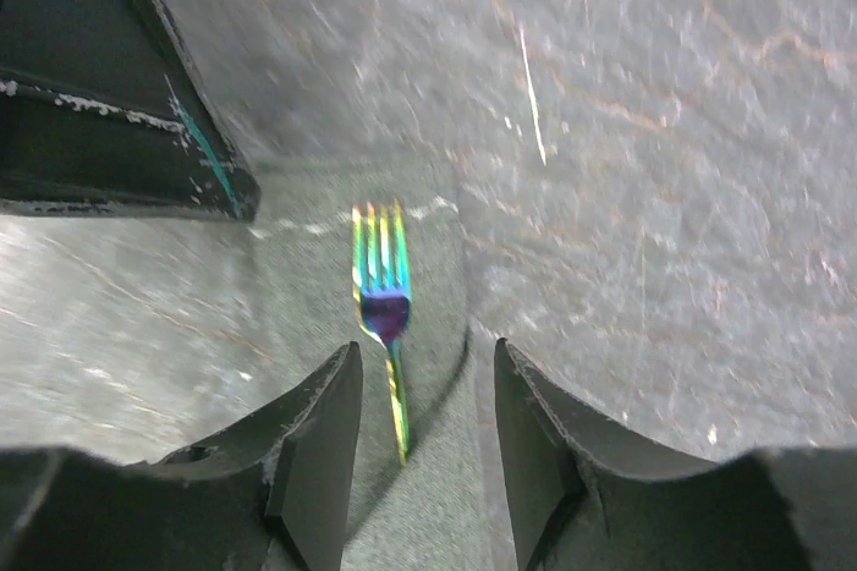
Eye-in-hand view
### Does the iridescent fork lie on the left-hand or right-hand side of the gripper?
From what I can see, left.

### tcp to the iridescent fork along the approach axis, how far
Approx. 71 millimetres.

